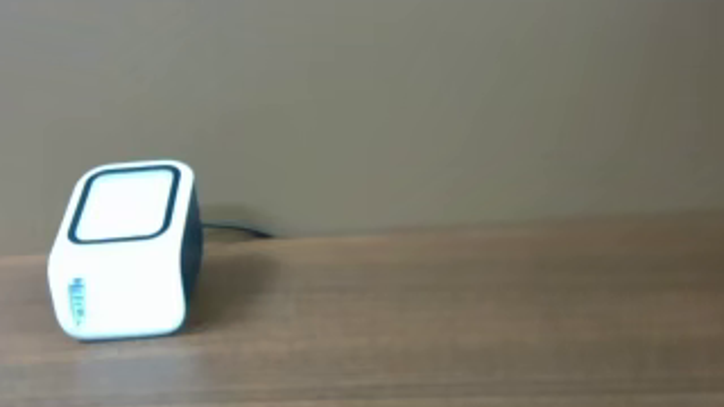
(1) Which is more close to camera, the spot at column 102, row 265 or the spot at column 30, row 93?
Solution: The spot at column 102, row 265.
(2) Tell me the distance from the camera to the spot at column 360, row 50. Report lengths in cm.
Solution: About 58.8 cm.
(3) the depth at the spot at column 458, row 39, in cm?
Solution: About 58.4 cm.
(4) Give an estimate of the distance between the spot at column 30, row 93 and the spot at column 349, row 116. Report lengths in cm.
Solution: About 25.8 cm.
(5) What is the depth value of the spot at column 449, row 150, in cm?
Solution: About 61.7 cm.
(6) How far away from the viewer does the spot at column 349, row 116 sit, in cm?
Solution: About 60.8 cm.
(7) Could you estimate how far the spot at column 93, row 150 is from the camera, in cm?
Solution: About 62.5 cm.
